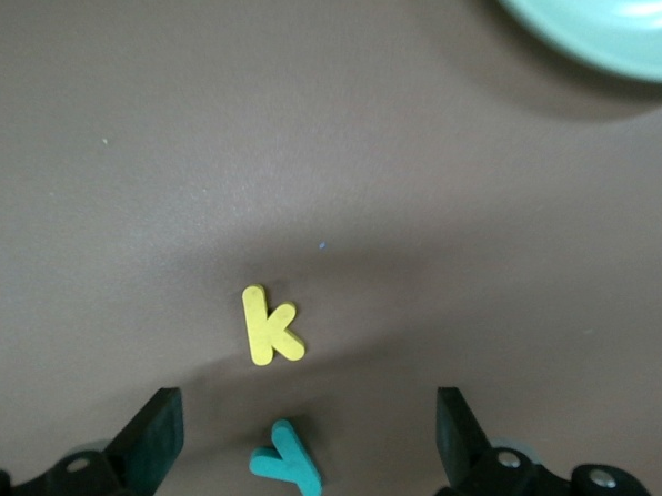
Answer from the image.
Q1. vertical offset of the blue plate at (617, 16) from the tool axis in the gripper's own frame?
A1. Up: 15.9cm

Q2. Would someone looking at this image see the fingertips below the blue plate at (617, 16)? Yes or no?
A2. Yes

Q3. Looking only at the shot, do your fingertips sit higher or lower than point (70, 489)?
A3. Higher

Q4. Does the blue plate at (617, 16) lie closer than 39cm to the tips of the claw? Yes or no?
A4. Yes

